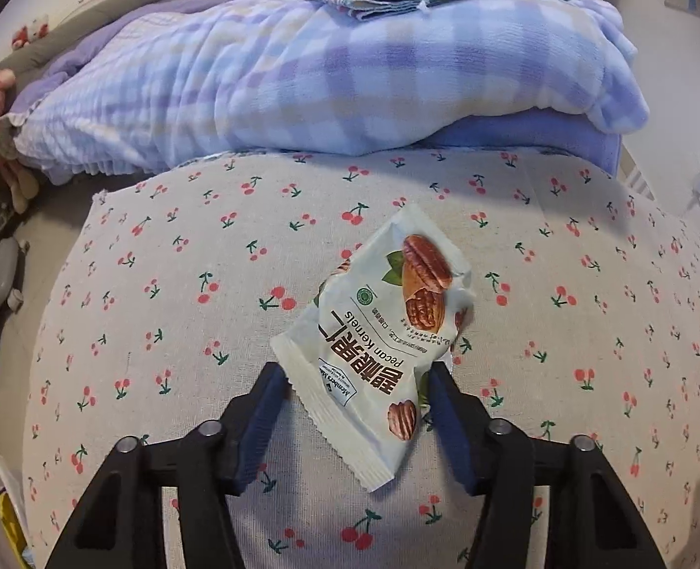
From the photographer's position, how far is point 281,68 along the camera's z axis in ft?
0.527

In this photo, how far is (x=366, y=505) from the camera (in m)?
0.093

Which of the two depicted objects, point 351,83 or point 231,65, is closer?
point 351,83

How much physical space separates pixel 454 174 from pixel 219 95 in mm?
204

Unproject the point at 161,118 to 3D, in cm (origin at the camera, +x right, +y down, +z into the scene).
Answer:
(-21.1, -18.7, 25.3)

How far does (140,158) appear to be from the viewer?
1.005 ft

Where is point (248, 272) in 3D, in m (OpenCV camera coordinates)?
(-0.052, -0.006, 0.150)

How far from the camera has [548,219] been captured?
16.6 centimetres

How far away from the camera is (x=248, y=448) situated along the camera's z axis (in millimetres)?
67

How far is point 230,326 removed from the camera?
0.440 feet

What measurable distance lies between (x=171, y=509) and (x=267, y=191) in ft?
0.607

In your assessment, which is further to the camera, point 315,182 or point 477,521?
point 315,182

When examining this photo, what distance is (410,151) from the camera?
0.196 meters

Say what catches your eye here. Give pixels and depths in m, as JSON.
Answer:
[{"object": "cherry-print cloth", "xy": [169, 255], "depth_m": 0.159}]

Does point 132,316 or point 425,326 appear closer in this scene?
point 425,326

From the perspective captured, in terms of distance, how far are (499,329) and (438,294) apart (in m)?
0.045

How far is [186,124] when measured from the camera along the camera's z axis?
23.7cm

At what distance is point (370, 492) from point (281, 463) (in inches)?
1.43
